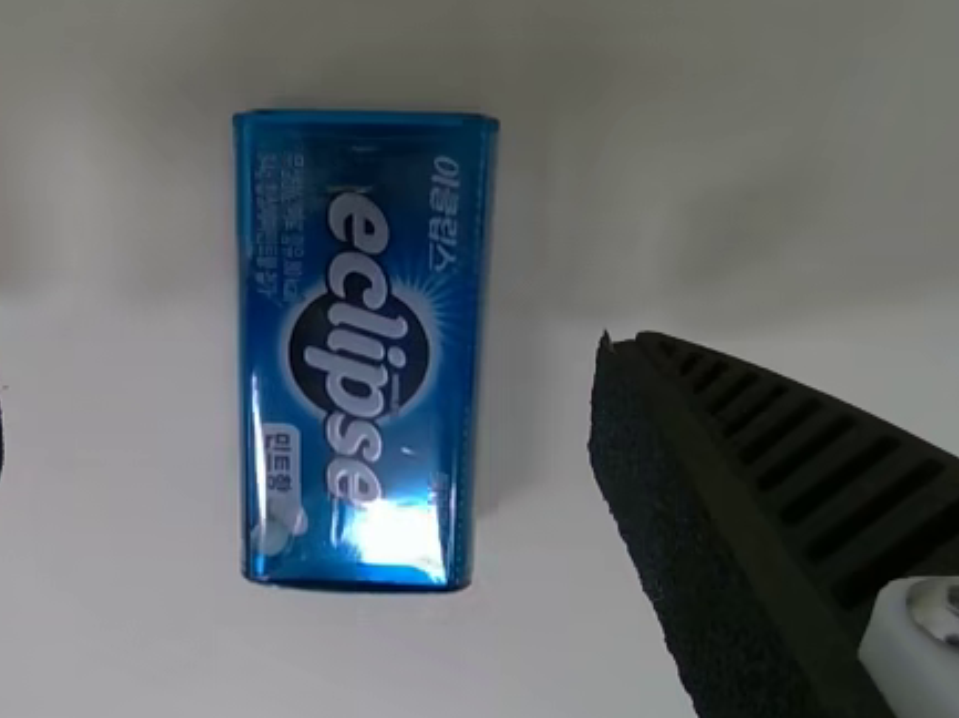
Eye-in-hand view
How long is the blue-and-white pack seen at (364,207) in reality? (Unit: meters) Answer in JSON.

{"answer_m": 0.075}

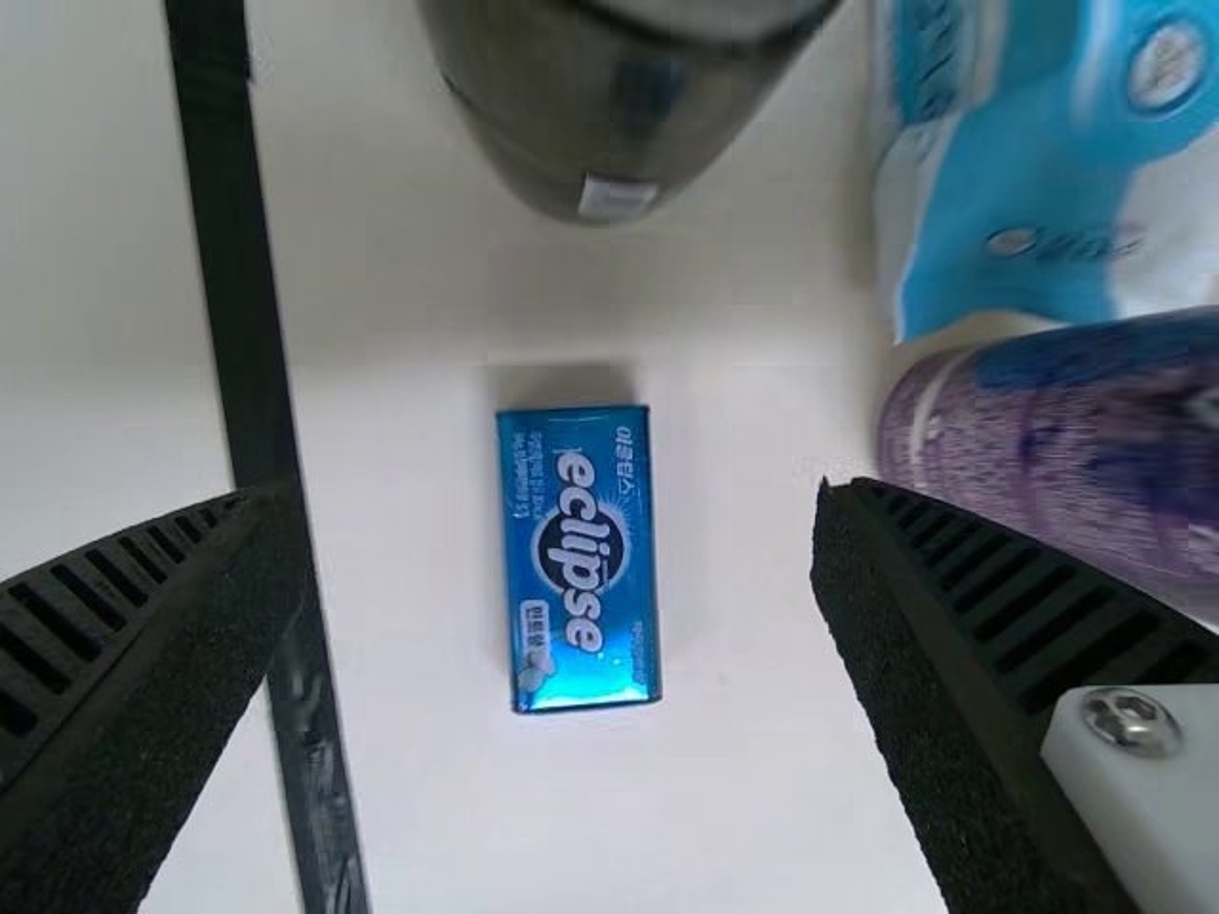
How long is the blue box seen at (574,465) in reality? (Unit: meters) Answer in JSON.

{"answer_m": 0.075}

